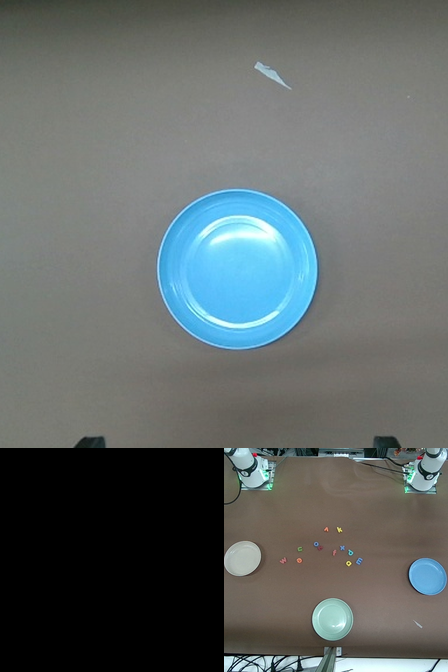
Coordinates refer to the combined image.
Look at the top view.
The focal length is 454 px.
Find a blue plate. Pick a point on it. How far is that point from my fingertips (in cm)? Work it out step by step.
Where the fingertips would meet: at (241, 446), depth ≈ 16.4 cm
Blue plate: at (238, 269), depth ≈ 57.5 cm
Ahead = object depth - fingertip depth = 57.5 - 16.4 = 41.1 cm
Right of the fingertips ≈ -2.9 cm
Down from the fingertips ≈ -7.1 cm
Total distance = √(ahead² + right² + down²) = √(41.1² + (-2.9)² + (-7.1)²) = 41.8 cm
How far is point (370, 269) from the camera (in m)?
0.579
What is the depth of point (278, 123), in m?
0.573
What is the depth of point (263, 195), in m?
0.551
